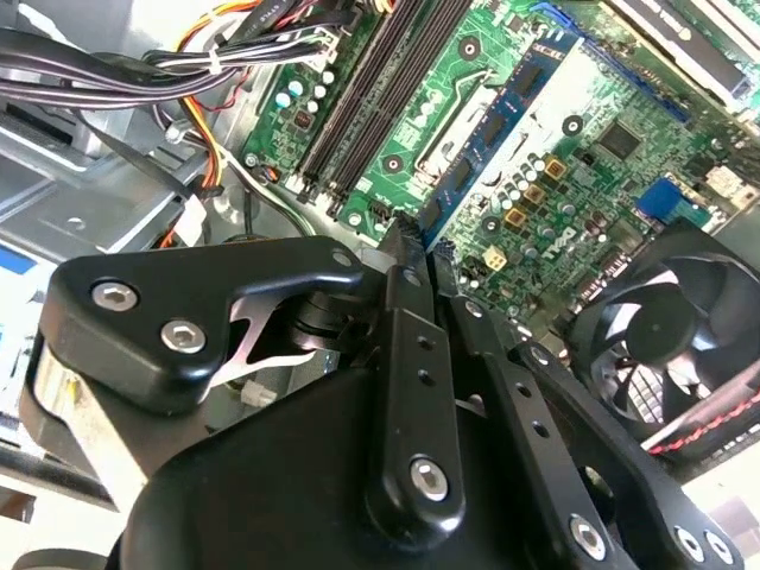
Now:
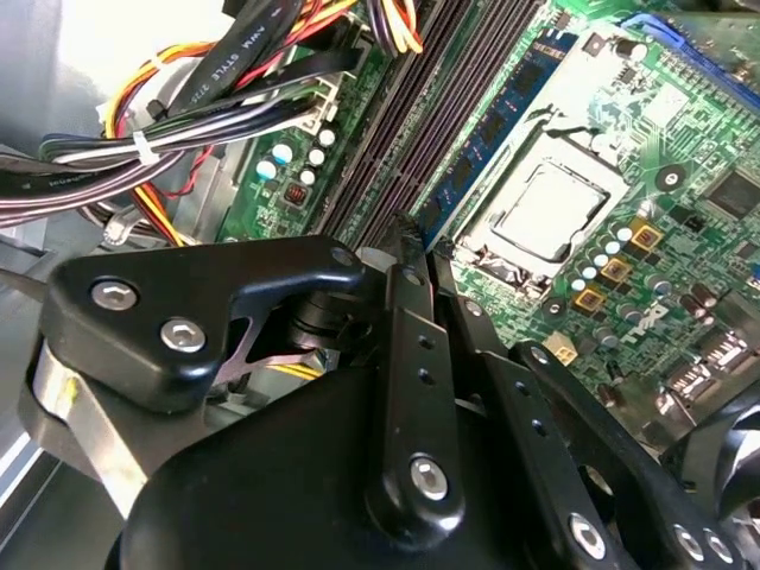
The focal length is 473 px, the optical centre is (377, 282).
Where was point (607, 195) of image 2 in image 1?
[526, 135]
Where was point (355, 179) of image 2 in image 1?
[346, 112]
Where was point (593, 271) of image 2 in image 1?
[517, 194]
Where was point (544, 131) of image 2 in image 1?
[481, 83]
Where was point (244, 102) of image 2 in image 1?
[278, 38]
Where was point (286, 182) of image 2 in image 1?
[296, 111]
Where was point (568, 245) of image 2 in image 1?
[499, 172]
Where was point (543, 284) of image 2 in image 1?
[482, 204]
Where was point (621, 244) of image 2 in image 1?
[538, 173]
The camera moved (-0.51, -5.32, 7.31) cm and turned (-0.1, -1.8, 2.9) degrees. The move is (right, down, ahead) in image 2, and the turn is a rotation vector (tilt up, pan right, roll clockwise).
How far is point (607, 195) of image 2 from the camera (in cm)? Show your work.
Same point in image 1: (526, 135)
Lens distortion: small
Without the rotation = (526, 135) rotated by (0.1, 1.8, -2.9) degrees = (535, 125)
Disparity in x = 535 − 607 = -72 px
Pixels from centre = 535 − 377 = 158 px
Depth = (focal length × move right − pixels from centre × move ahead) ÷ disparity = (473 × (-0.51) − 158 × 7.31) ÷ (-72) = (-241.23 − 1154.98) ÷ (-72) = -1396.21 ÷ (-72) = 19.4 cm
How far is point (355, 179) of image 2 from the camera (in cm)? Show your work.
Same point in image 1: (346, 112)
Lens distortion: small
Without the rotation = (346, 112) rotated by (0.1, 1.8, -2.9) degrees = (352, 113)
Disparity in y = 113 − 179 = -66 px
Pixels from centre = 113 − 282 = -169 px
Depth = (focal length × move down − pixels from centre × move ahead) ÷ disparity = (473 × (-5.32) − (-169) × 7.31) ÷ (-66) = (-2516.36 − (-1235.39)) ÷ (-66) = -1280.97 ÷ (-66) = 19.4 cm
